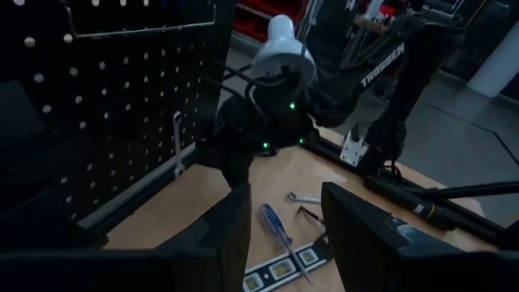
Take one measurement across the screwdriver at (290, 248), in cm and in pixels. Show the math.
Physical size ~ 14.9 cm
Edges: (261, 205), (308, 275)
Size in the image = sqrt((308 - 261)**2 + (275 - 205)**2) = 84 px
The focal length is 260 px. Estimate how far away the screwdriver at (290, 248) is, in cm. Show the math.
Depth = focal length * physical size / size in the image = 260 * 14.9 / 84 = 46.1 cm
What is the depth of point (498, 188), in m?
0.589
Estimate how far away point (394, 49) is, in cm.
43.0
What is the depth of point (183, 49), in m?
0.401
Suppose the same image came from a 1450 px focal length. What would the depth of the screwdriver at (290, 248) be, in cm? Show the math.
Depth = focal length * physical size / size in the image = 1450 * 14.9 / 84 = 257.2 cm
